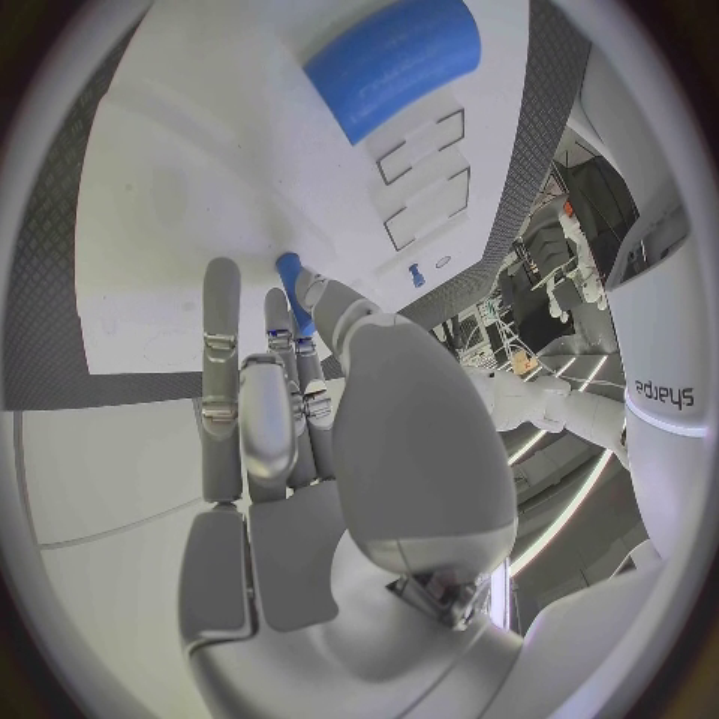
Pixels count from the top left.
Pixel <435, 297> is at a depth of 37.8 cm.
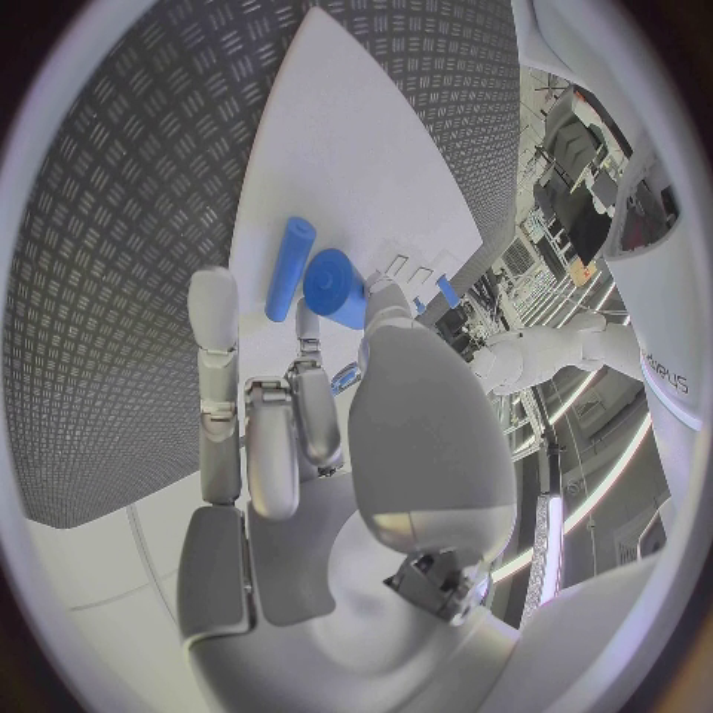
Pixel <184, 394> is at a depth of 14.2 cm.
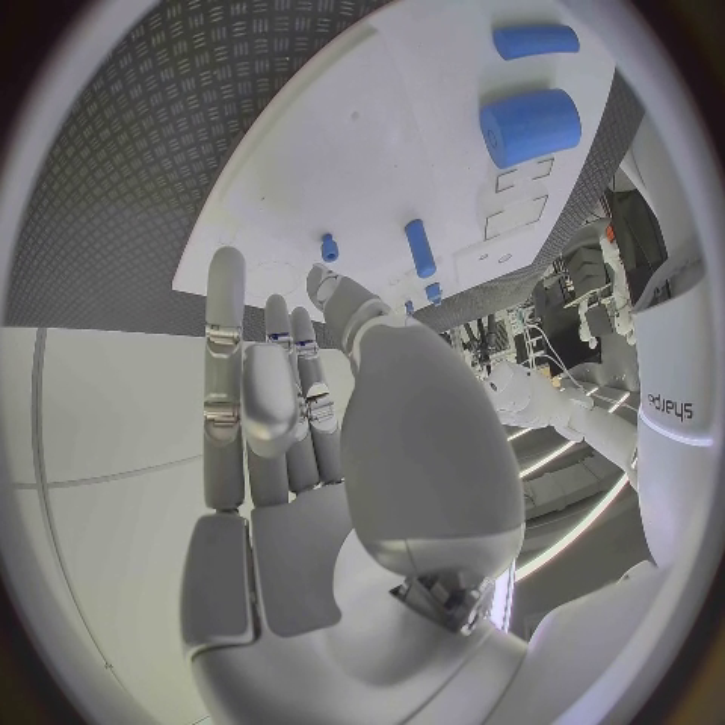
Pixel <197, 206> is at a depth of 10.2 cm.
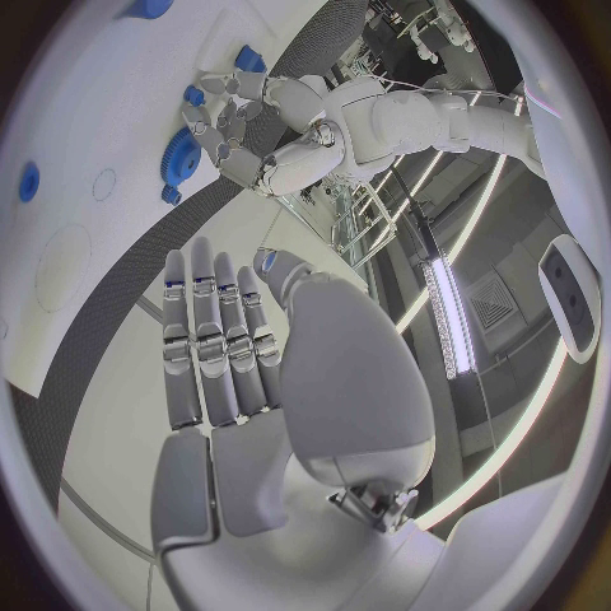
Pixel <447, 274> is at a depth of 50.8 cm.
